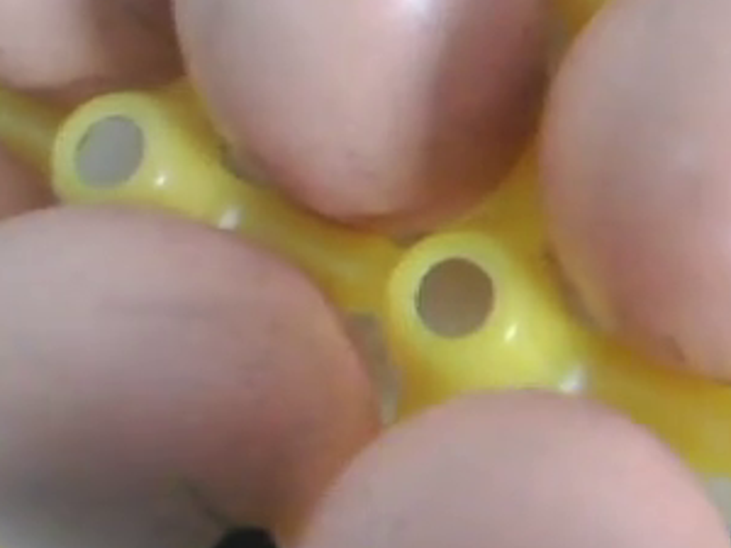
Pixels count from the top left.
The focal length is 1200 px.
If I'm looking through this camera, how far away is the spot at column 135, row 291?
A. 0.134 m
B. 0.292 m
C. 0.091 m
D. 0.198 m
=> A
Along the viewing direction, how far away is the spot at column 240, row 541?
A. 0.536 m
B. 0.250 m
C. 0.117 m
=> C
How long would a straight line from the spot at column 79, row 32 to the spot at column 240, row 541 be?
A. 0.332 m
B. 0.079 m
C. 0.128 m
D. 0.206 m
=> B
